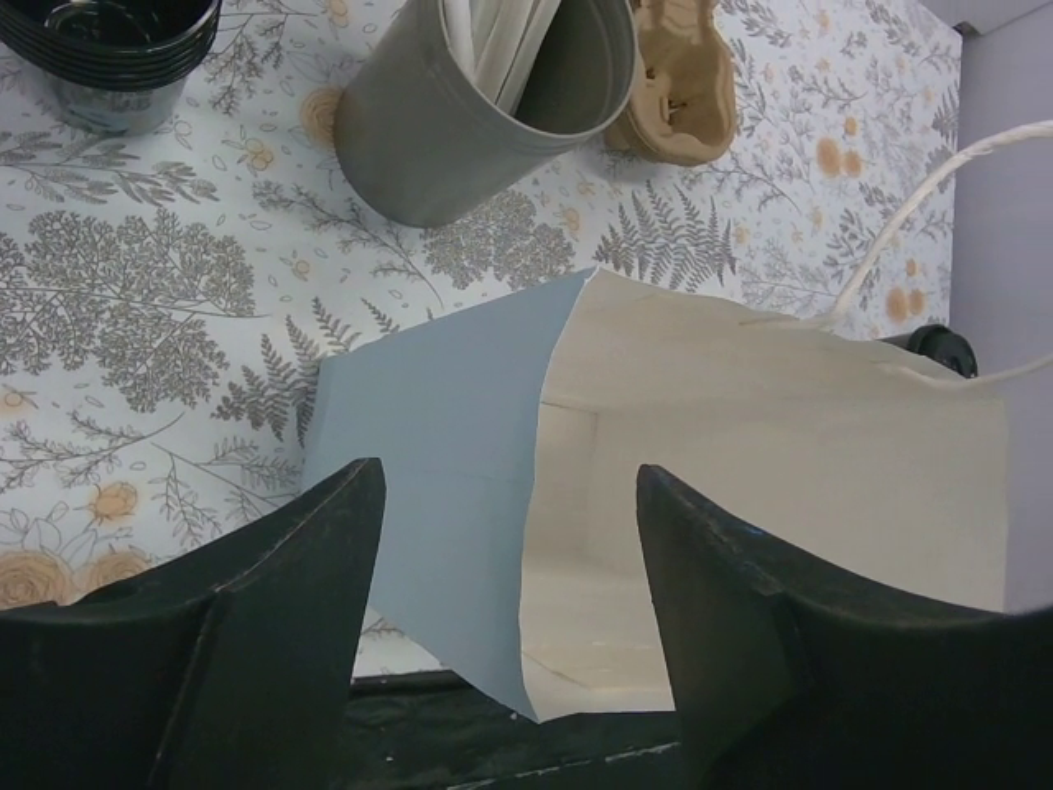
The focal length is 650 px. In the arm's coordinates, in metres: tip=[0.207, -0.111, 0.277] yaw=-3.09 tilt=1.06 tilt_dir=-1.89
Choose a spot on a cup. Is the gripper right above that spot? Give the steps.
Cup: pixel (425, 147)
Spot straight below the gripper: (266, 457)
Error right in the picture: about 0.049 m
Error up in the picture: about 0.155 m
Picture right, in the arm's axes = (cos(yaw), sin(yaw)) = (cos(-3.09), sin(-3.09)) = (-0.999, -0.052)
Picture up, in the arm's axes = (-sin(yaw), cos(yaw)) = (0.052, -0.999)
Move = error right * picture right + error up * picture up = 0.049 * (-0.999, -0.052) + 0.155 * (0.052, -0.999) = (-0.041, -0.157) m
Target = tip + move = (0.207, -0.111) + (-0.041, -0.157) = (0.166, -0.268) m
Length of the move = sqrt((-0.041)^2 + (-0.157)^2) = 0.162 m
Lined up (within 0.02 m)? 0.162 >= 0.02, so no
